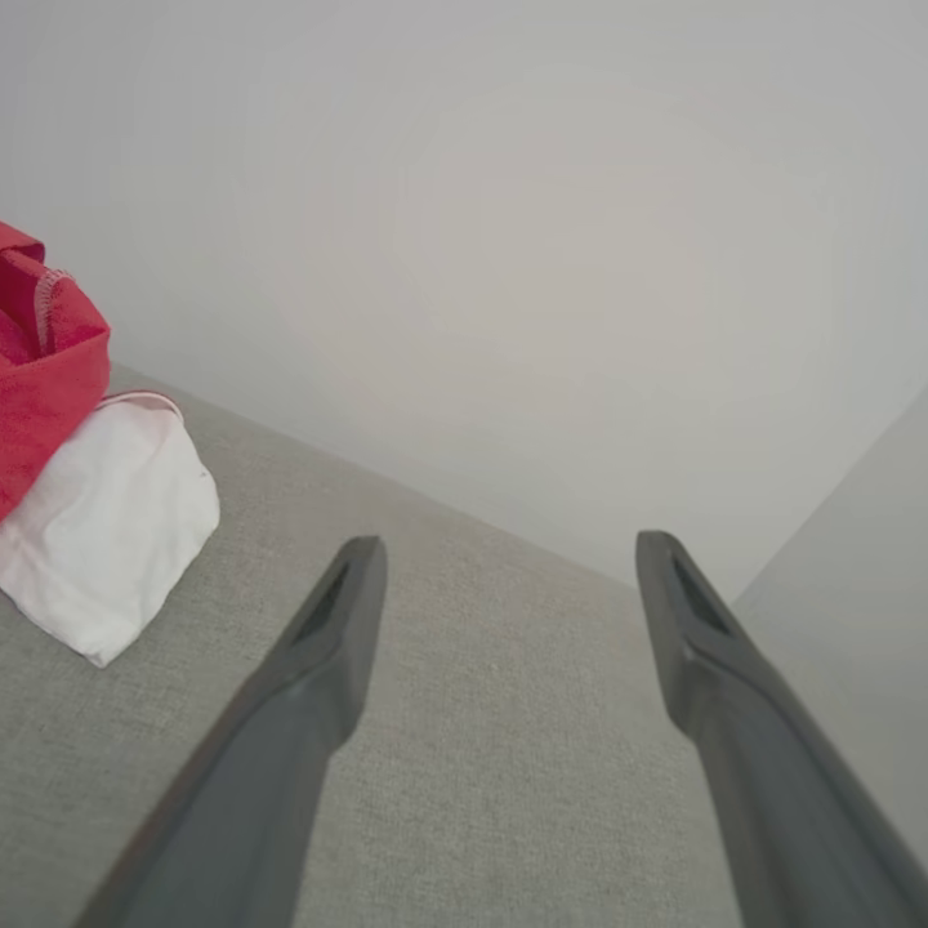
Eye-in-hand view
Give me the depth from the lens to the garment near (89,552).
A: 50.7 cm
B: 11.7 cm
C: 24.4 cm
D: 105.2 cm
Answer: C: 24.4 cm
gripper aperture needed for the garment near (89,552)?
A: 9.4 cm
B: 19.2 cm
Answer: A: 9.4 cm
